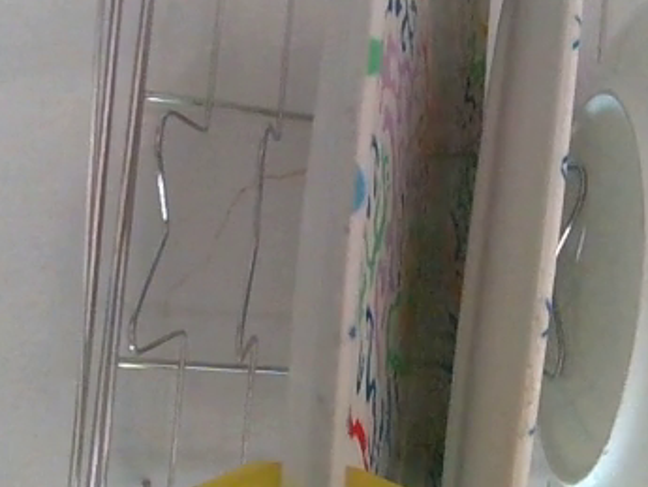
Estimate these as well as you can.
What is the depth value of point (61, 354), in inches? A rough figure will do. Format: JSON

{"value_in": 12}

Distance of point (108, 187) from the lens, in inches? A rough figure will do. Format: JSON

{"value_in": 12}

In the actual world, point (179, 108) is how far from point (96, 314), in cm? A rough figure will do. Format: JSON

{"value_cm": 10}

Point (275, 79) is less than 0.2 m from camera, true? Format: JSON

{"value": false}

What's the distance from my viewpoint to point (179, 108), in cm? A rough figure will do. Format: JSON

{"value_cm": 31}

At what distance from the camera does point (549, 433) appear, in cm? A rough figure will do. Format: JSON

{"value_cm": 27}

